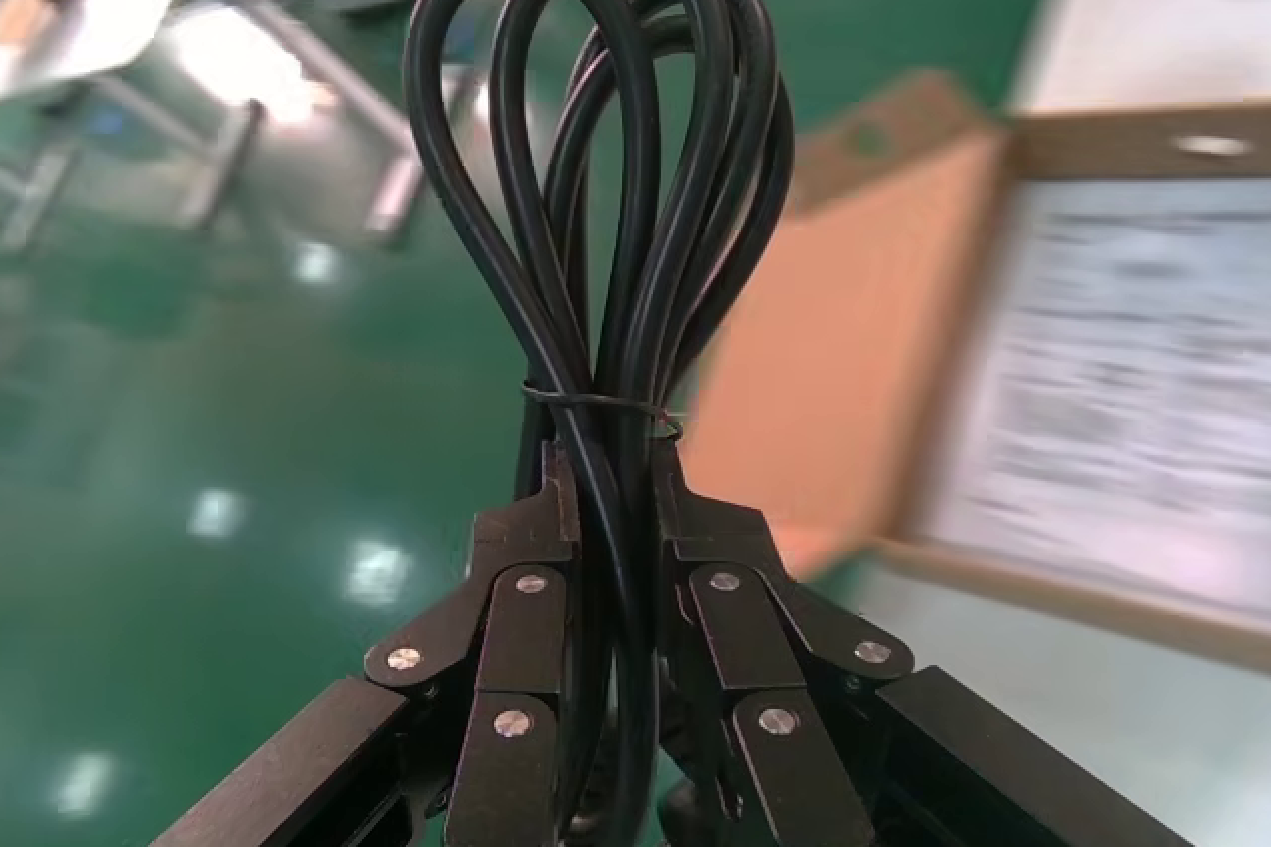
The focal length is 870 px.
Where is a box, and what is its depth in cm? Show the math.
Position in the image: (1045, 385)
Edge pixels: (1033, 605), (1060, 115)
Size in pixels = √((1060 − 1033)² + (605 − 115)²) = 491 px
Real size ≈ 24.6 cm
Distance = focal length × real size / size in pixels = 870 × 24.6 / 491 = 43.6 cm
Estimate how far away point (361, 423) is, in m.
1.97
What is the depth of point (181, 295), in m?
2.56
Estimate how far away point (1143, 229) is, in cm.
43.2
